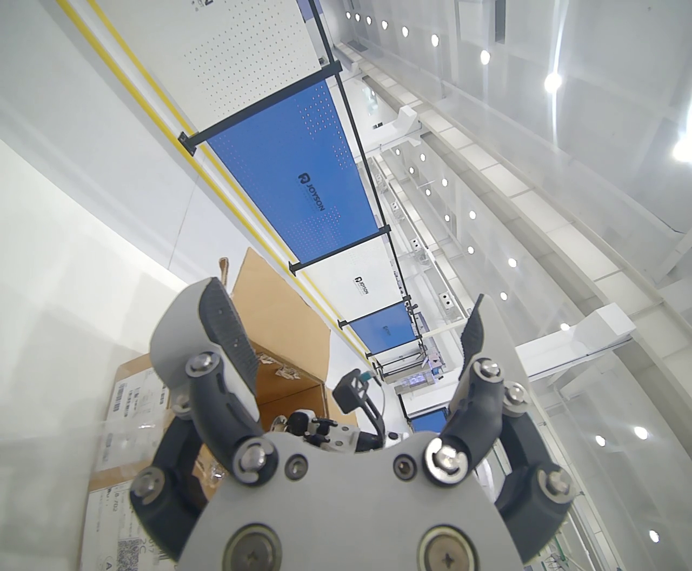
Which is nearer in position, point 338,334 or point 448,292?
point 338,334

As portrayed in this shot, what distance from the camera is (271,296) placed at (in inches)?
15.86

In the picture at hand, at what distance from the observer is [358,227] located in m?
2.581

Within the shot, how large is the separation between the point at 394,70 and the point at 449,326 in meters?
9.164

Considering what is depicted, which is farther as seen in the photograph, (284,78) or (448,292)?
(448,292)

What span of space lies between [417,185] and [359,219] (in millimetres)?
7323

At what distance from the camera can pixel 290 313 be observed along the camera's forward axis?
445 millimetres

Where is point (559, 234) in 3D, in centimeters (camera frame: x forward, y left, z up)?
(563.1, -467.2, 113.8)

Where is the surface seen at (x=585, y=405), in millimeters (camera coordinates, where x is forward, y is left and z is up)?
(5735, -5526, -2852)

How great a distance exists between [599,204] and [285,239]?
6730 mm

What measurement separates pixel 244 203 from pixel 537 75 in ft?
24.051

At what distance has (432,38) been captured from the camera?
7.416m

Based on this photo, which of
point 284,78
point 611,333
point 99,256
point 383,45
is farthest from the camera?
point 383,45

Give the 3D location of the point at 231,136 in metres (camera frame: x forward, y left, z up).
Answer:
(1.809, 0.868, 1.072)

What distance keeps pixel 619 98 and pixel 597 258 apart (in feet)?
10.055

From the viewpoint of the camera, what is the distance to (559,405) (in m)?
6.118

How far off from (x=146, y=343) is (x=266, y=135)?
1.915 meters

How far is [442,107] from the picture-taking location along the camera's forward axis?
8.066 m

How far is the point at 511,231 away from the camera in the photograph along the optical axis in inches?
264.78

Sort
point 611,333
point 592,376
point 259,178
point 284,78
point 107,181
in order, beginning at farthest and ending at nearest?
point 592,376 → point 611,333 → point 259,178 → point 284,78 → point 107,181

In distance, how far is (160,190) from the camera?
1.376 metres

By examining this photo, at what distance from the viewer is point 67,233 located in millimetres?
312

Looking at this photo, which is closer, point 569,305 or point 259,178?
point 259,178
